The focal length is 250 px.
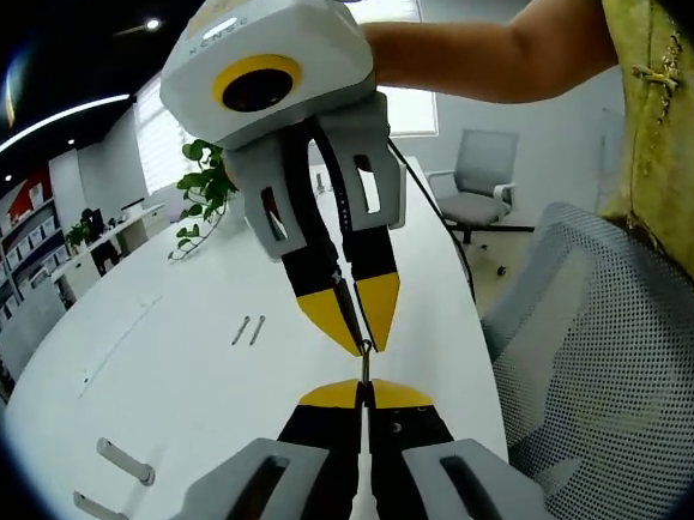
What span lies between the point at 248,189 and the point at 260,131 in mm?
31

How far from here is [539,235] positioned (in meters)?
0.19

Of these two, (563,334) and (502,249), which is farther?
(502,249)

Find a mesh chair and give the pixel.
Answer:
(607, 361)

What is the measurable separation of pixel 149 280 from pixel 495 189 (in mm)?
1553

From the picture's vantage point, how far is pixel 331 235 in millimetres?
540

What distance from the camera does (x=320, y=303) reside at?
12.8 cm

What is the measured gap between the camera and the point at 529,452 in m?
0.12

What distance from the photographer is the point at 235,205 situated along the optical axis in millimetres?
687

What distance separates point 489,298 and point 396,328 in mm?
1321

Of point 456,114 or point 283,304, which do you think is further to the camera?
point 456,114

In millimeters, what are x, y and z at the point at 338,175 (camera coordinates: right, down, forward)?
(-4, -38, 111)

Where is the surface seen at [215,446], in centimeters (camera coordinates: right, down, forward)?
(-12.4, 16.7, 16.1)

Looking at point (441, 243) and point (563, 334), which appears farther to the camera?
point (441, 243)

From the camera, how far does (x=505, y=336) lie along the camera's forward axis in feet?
0.74

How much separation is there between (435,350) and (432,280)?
127 millimetres

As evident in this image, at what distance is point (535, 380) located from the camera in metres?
0.16

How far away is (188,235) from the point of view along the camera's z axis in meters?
0.57
